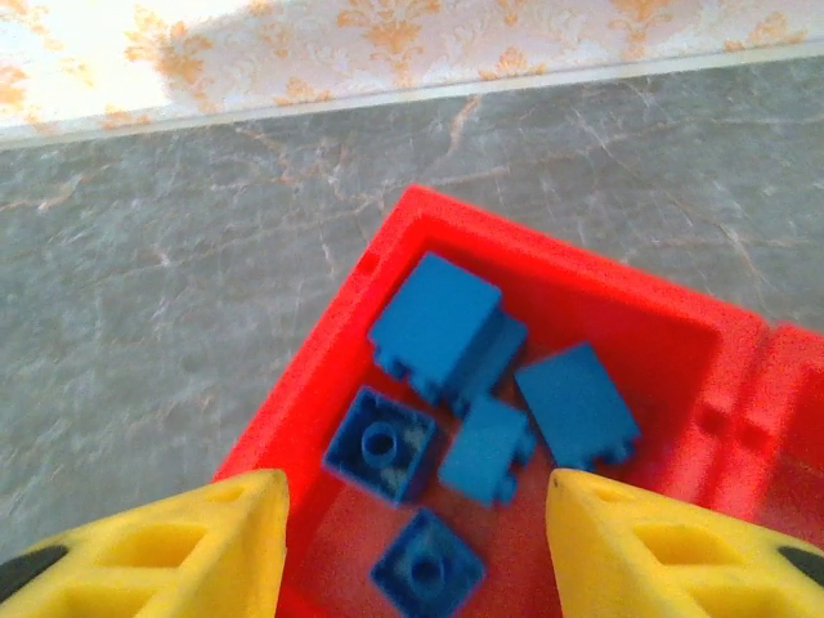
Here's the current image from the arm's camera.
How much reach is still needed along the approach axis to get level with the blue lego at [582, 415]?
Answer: 7.6 cm along the approach axis.
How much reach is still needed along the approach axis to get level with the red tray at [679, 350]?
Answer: 6.6 cm along the approach axis.
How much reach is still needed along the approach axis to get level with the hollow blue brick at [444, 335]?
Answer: 7.8 cm along the approach axis.
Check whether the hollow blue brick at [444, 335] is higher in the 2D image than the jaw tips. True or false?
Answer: True.
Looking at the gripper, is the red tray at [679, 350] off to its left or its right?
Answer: That's right.
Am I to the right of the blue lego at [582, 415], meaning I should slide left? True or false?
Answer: false
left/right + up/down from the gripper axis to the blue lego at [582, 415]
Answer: The gripper should go 5.9 cm to the right and 4.2 cm down.
